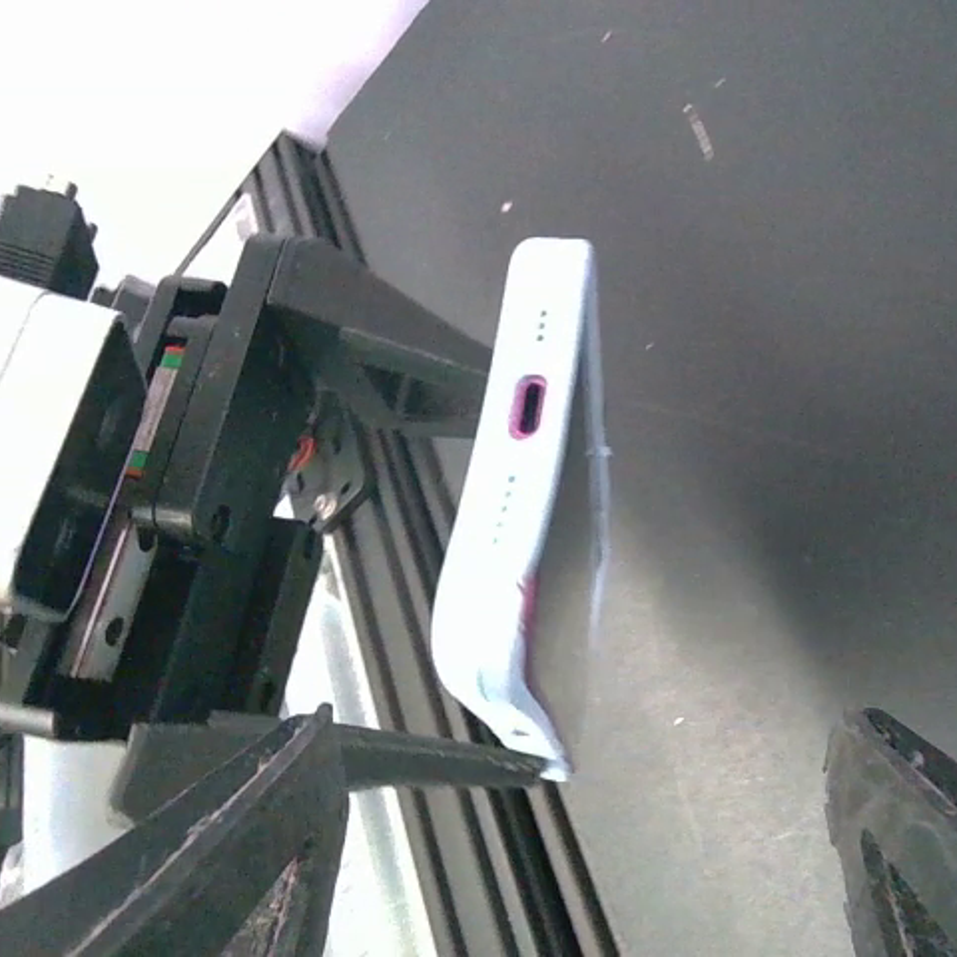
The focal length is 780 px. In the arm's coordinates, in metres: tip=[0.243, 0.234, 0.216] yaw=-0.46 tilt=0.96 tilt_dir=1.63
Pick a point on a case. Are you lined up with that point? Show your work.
Case: pixel (523, 481)
Spot straight below the gripper: (953, 750)
Gap right in the image: about -0.006 m
Gap up in the image: about 0.034 m
Image right, in the arm's axes = (cos(yaw), sin(yaw)) = (cos(-0.46), sin(-0.46)) = (0.896, -0.444)
Image up, in the arm's axes = (-sin(yaw), cos(yaw)) = (0.444, 0.896)
Move = gap right * image right + gap up * image up = -0.006 * (0.896, -0.444) + 0.034 * (0.444, 0.896) = (0.010, 0.033) m
Goal = tip + move = (0.243, 0.234) + (0.010, 0.033) = (0.253, 0.267) m
Length of the move = sqrt(0.010^2 + 0.033^2) = 0.034 m
Lined up (within 0.02 m)? 0.034 >= 0.02, so no
